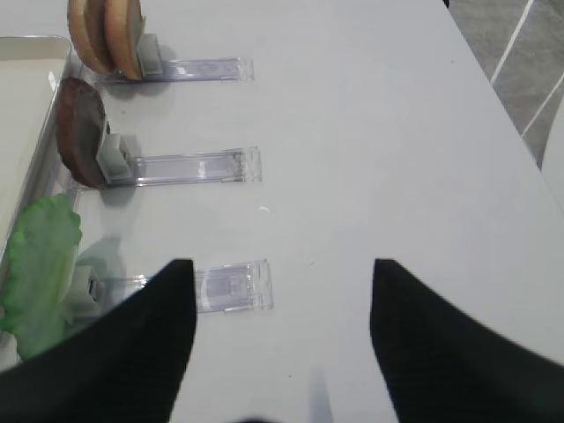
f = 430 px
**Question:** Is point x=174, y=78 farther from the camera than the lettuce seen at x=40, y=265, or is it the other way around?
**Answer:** point x=174, y=78

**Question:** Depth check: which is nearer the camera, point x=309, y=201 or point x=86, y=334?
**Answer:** point x=86, y=334

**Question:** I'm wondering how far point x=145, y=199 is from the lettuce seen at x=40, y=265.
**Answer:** approximately 5.3 in

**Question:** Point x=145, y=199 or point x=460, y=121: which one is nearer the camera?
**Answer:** point x=145, y=199

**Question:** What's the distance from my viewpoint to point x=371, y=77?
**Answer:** approximately 19.6 in

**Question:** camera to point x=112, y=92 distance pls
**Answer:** approximately 18.6 in

